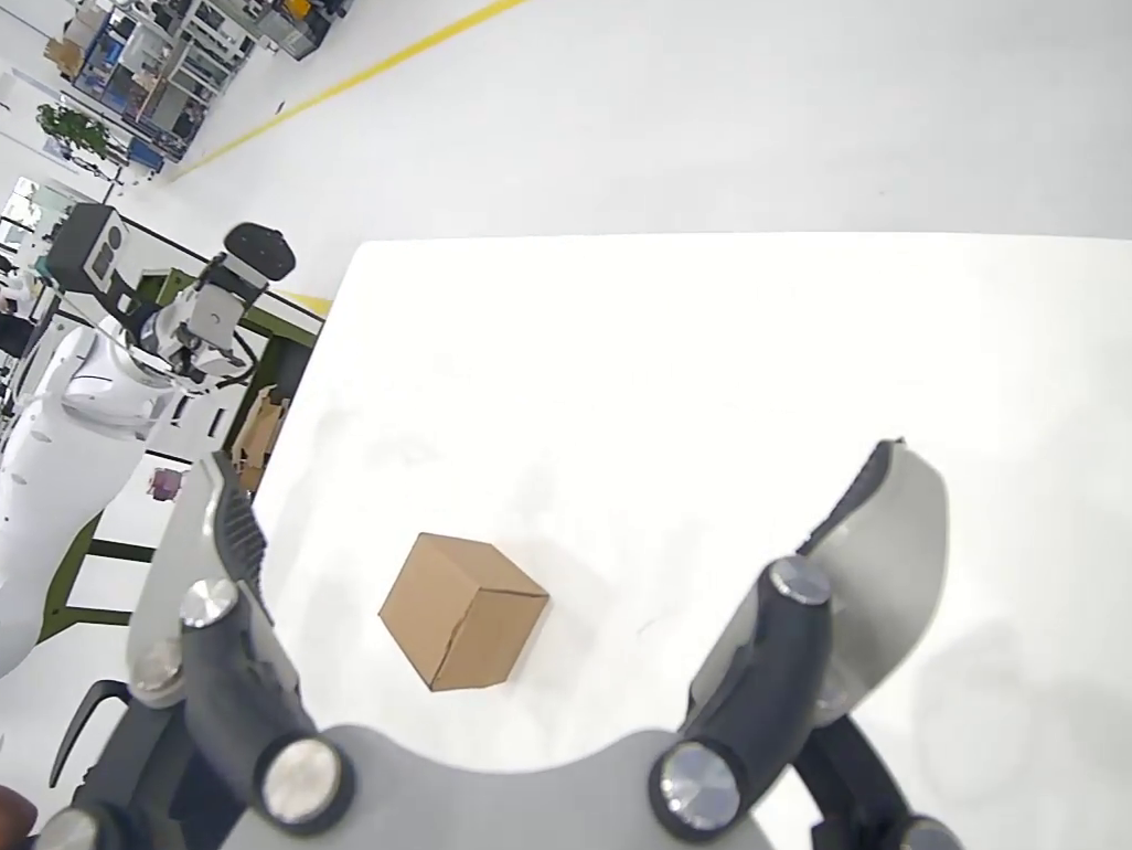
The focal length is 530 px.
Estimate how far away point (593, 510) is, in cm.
41.5
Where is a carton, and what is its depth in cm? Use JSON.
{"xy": [465, 611], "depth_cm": 36.4}
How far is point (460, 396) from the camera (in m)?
0.562
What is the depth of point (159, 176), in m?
5.096
